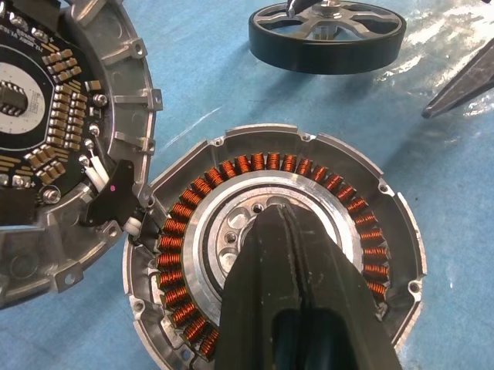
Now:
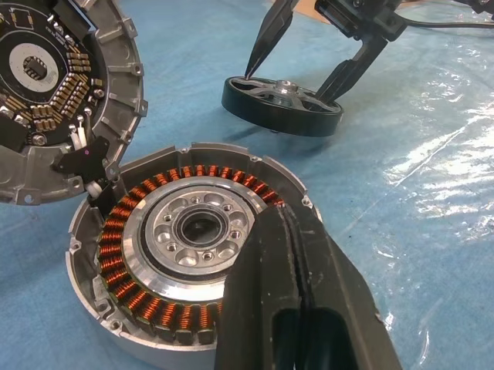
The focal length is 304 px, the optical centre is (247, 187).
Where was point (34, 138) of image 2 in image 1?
[45, 196]
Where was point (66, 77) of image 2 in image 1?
[54, 94]
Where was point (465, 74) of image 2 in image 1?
out of view
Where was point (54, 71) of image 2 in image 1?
[36, 92]
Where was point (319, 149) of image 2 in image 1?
[355, 90]
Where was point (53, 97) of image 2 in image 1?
[48, 130]
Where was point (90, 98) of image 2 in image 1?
[92, 110]
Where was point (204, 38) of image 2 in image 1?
out of view
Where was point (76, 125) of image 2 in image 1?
[86, 155]
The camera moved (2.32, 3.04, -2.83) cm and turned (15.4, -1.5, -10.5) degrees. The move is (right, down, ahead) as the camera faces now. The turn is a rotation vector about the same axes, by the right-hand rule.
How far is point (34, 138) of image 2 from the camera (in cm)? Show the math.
Match in image 1: (45, 196)
Lens distortion: too large to triangulate
Depth by eye ≈ 10.4 cm
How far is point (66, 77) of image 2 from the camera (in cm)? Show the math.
Match in image 1: (54, 94)
Lens distortion: small
With the camera's turn undone = (54, 94) rotated by (-15.4, 1.5, 10.5) degrees = (87, 149)
Parallax in y = 149 - 77 = 72 px
Pixels from centre = 149 - 187 = -38 px
Depth = (focal length * move down - pixels from centre * move ahead) / parallax = (304 * 3.04 - (-38) * (-2.83)) / 72 = (924.16 - 107.54) / 72 = 816.62 / 72 = 11.3 cm
